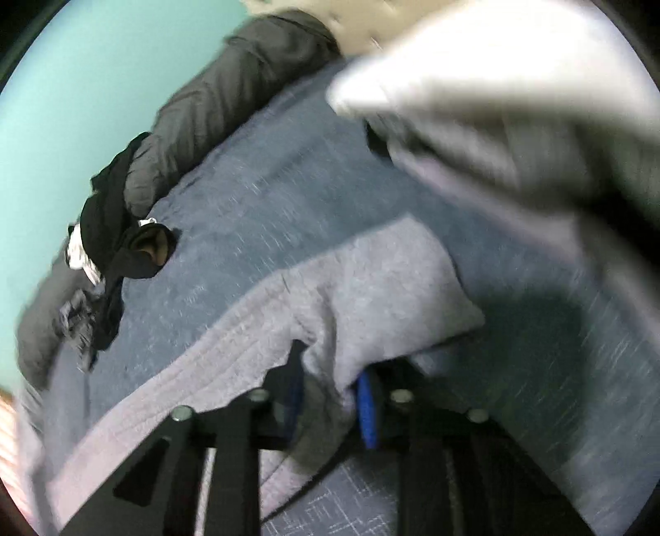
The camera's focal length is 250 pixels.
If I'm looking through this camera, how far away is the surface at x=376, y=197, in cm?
Roughly 20.3 cm
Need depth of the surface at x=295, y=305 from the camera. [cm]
Roughly 15.5 cm
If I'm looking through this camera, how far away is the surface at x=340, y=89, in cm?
Roughly 14.3 cm
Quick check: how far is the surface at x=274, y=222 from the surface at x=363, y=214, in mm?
Roughly 95 mm
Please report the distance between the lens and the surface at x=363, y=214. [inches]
Roughly 7.9 in
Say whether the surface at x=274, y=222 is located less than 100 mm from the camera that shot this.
No
